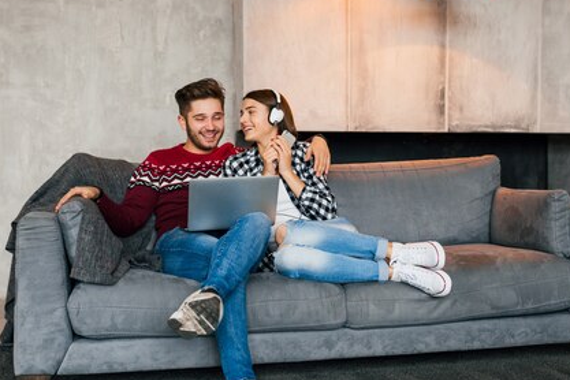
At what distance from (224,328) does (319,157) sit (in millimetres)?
852

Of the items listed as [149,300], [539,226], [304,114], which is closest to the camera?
[149,300]

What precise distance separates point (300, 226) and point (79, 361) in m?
0.86

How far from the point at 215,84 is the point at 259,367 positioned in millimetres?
1085

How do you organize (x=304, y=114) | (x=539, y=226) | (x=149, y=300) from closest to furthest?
(x=149, y=300)
(x=539, y=226)
(x=304, y=114)

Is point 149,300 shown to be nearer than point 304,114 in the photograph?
Yes

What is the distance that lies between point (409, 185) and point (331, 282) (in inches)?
35.9

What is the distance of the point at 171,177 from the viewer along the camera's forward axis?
114 inches

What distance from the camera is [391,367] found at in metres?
2.75

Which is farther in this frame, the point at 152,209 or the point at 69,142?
the point at 69,142

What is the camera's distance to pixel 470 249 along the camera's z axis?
302 cm

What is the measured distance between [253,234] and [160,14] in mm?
2648

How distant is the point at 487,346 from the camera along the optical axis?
8.89 feet

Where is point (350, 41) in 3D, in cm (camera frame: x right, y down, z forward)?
(37, -85, 430)

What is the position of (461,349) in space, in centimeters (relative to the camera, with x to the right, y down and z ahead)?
(63, 57, 269)

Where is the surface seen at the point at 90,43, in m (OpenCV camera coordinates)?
(-1.17, -0.88, 4.61)

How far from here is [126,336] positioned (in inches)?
97.7

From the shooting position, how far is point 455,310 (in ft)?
8.67

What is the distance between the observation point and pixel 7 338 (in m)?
2.98

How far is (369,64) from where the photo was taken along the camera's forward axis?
170 inches

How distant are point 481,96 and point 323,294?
2331 millimetres

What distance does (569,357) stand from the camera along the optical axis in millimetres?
2841

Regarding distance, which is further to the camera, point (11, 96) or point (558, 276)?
point (11, 96)
